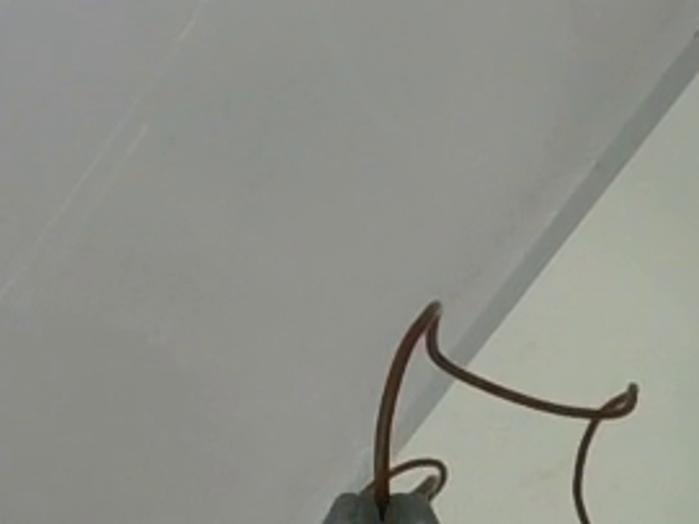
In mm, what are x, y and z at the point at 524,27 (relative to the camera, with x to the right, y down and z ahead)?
(89, -117, 573)

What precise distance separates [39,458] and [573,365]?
0.897ft

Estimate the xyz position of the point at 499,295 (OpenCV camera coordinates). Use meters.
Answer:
(0.085, 0.020, 0.633)

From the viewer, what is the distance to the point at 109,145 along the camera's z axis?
0.494 meters

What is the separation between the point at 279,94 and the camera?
523mm

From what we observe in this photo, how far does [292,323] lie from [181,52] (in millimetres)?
157

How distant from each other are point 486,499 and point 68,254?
0.245 meters

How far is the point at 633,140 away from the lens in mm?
619

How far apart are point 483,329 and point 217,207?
0.588 feet

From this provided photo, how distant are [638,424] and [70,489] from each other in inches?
11.21

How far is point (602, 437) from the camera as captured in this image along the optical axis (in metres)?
0.547

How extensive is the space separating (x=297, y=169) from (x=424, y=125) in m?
0.071

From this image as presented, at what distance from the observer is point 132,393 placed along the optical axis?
55.3 centimetres

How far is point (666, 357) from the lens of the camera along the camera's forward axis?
543mm

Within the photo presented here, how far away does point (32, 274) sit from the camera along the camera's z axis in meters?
0.501

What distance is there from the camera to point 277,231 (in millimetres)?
553

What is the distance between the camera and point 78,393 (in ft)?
1.763

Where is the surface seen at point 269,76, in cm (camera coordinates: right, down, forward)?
(-3.6, -8.3, 51.6)
